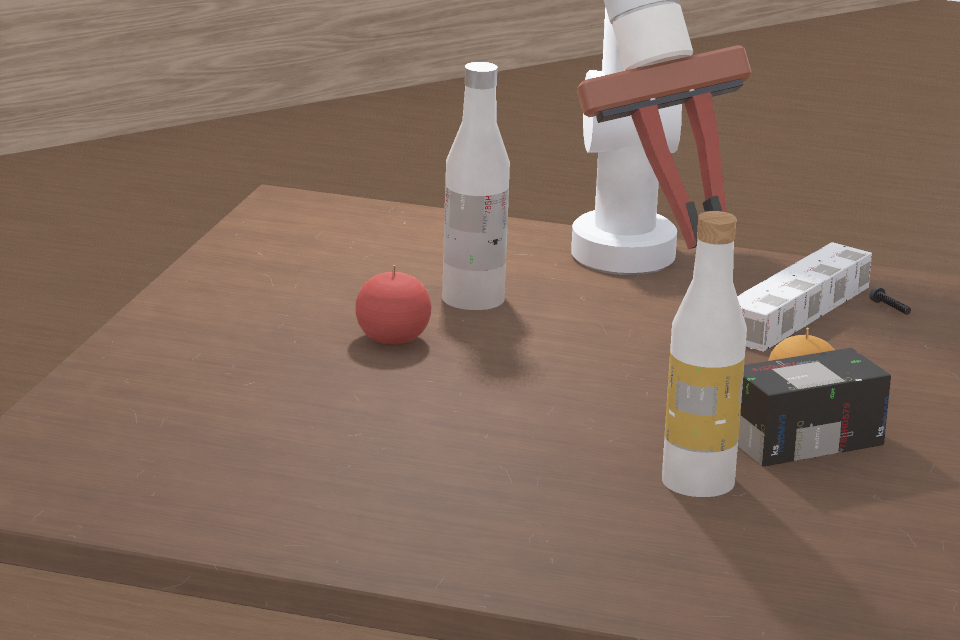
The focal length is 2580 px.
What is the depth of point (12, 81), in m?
5.38
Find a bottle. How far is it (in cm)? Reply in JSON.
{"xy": [476, 200], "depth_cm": 240.5}
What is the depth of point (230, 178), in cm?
533.6
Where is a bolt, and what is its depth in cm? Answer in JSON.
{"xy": [881, 296], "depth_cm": 248.8}
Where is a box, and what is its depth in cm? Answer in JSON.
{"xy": [803, 293], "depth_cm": 241.5}
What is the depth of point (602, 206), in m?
2.55
